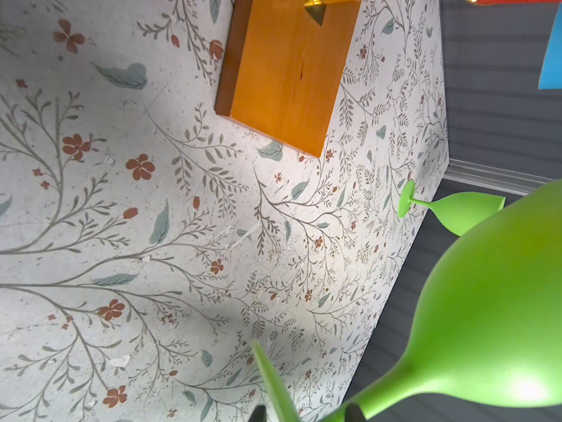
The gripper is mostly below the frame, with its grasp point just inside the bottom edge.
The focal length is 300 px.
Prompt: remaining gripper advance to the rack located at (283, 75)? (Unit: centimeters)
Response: Roughly 20.3cm.

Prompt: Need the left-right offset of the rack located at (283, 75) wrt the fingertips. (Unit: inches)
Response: Left by 0.6in.

